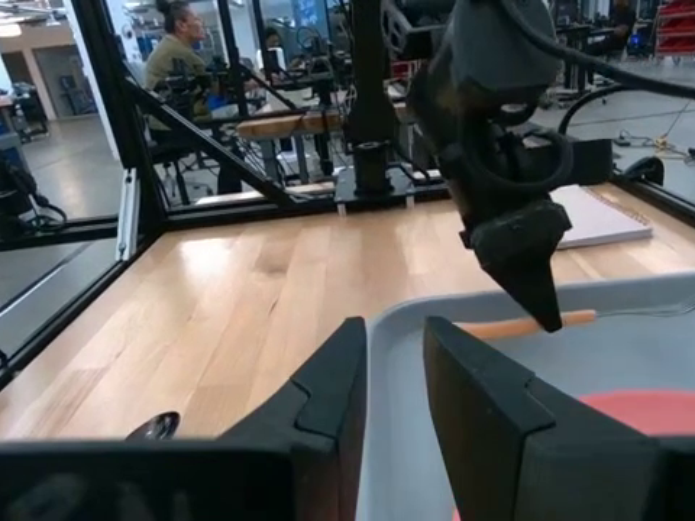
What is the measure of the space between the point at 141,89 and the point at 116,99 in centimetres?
3.9

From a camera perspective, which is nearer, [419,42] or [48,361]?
[419,42]

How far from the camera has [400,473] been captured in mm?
261

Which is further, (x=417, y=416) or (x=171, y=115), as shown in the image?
(x=171, y=115)

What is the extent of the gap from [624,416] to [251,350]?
0.29 metres

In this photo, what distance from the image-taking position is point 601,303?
402 mm

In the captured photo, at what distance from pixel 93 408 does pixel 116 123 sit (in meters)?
0.50

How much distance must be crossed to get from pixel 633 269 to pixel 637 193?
0.24 meters

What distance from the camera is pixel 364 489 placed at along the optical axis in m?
0.23

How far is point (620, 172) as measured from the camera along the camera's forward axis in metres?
0.69

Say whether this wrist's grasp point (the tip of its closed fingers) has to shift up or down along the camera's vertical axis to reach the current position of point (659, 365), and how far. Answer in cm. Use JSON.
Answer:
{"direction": "down", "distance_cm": 5.5}

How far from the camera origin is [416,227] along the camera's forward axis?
0.65m

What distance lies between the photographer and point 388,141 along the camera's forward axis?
0.72 metres

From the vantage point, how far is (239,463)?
33mm

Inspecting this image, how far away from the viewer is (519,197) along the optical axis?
0.28 m

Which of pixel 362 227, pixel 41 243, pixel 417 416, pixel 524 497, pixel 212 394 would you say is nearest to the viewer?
pixel 524 497

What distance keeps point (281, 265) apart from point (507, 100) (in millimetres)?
380

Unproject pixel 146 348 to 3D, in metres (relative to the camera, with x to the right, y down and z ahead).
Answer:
(-0.190, 0.083, 0.450)

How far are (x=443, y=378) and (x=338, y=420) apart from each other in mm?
38

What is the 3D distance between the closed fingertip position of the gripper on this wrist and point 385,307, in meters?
0.36

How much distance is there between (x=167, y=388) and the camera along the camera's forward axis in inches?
15.28

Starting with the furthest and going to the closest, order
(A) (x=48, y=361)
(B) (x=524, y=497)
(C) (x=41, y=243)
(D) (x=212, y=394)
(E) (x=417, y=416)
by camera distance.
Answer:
(C) (x=41, y=243), (A) (x=48, y=361), (D) (x=212, y=394), (E) (x=417, y=416), (B) (x=524, y=497)

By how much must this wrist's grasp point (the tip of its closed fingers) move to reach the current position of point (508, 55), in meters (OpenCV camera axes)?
(0.076, -0.132, 0.147)

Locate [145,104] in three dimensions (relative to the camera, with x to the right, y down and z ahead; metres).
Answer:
(-0.310, -0.240, 0.726)

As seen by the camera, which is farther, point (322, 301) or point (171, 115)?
point (171, 115)

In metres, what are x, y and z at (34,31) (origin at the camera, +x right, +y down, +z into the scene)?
(-2.929, -2.147, 4.409)

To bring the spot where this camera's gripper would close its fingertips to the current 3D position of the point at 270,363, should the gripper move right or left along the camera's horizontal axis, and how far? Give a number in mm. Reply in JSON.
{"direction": "left", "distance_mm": 79}
